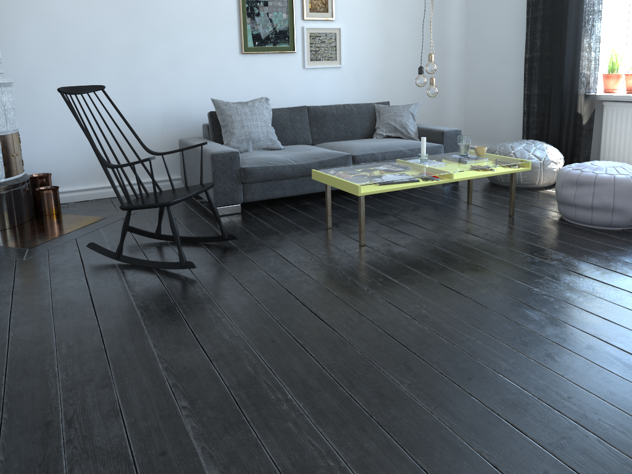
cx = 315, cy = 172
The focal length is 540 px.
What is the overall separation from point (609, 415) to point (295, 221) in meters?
2.46

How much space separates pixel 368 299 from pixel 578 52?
3569 millimetres

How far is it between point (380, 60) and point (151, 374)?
4.49 m

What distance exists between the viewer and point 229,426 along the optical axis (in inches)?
65.8

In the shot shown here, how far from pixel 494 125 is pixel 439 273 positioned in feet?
11.9

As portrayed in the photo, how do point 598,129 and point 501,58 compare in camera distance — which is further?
point 501,58

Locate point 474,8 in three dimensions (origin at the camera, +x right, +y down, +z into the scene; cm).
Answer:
(179, -185, 613)

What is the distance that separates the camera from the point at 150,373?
1980 millimetres

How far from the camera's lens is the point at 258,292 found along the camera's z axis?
2669 millimetres

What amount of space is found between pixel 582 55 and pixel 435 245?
8.92ft

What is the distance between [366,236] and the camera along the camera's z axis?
3.48 meters

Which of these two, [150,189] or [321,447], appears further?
[150,189]

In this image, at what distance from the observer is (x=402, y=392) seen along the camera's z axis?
1.82 metres

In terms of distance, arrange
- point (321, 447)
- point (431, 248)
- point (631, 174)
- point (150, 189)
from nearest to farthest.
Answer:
point (321, 447) < point (431, 248) < point (631, 174) < point (150, 189)

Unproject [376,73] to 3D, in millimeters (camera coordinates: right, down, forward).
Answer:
(645, -1061, 5822)

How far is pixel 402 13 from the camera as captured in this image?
5856 mm

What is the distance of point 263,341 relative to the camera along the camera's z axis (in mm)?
2184

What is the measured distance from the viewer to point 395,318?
92.7 inches

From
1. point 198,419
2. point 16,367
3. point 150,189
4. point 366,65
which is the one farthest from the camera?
point 366,65

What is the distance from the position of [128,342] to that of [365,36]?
168 inches

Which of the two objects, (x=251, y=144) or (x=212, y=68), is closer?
(x=251, y=144)

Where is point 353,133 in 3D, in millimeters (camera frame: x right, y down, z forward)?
(369, -381, 5278)

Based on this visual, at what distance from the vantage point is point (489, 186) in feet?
15.8
